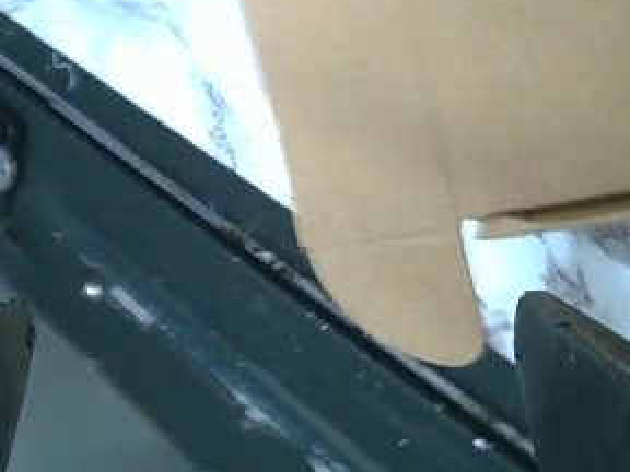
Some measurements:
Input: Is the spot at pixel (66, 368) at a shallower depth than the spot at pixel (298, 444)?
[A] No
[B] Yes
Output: A
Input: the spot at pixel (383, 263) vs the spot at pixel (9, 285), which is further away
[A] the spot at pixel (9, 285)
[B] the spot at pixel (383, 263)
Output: A
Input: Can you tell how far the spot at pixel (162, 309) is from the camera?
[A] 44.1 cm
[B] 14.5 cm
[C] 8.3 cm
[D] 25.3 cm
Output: A
